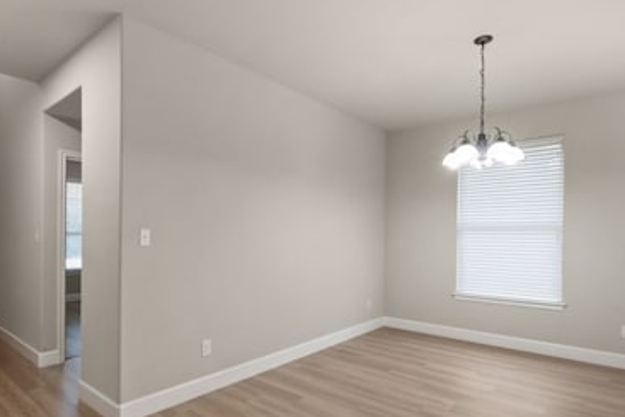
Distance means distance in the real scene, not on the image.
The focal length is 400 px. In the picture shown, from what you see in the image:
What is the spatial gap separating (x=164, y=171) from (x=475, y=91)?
309 centimetres

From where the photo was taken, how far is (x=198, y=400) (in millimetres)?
2911

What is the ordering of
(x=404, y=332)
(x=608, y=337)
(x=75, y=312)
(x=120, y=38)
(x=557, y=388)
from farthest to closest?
1. (x=75, y=312)
2. (x=404, y=332)
3. (x=608, y=337)
4. (x=557, y=388)
5. (x=120, y=38)

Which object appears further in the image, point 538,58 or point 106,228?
point 538,58

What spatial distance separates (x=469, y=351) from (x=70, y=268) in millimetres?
6400

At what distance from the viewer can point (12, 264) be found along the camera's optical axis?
4.23 meters

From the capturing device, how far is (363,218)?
509 centimetres

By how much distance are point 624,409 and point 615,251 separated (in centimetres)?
163

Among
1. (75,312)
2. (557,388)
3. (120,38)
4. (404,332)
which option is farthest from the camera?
(75,312)

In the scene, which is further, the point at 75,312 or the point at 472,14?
the point at 75,312

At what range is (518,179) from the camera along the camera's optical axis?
461 cm

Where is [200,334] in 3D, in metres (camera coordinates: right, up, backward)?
(-0.90, -1.00, -3.04)

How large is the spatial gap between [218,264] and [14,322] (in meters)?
2.74

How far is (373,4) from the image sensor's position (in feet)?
8.69

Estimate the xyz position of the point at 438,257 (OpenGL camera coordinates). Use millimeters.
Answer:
(1545, -636, -5031)

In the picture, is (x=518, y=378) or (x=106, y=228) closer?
(x=106, y=228)

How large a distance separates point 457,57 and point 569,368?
3062 millimetres

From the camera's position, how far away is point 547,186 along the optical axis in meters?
4.44

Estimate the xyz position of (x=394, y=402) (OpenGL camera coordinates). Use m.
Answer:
(0.61, -1.49, -2.99)

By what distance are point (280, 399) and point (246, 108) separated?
2.45 meters

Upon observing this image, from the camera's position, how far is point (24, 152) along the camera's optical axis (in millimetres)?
4081

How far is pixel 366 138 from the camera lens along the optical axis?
5.21m

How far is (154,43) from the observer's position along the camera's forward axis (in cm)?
285
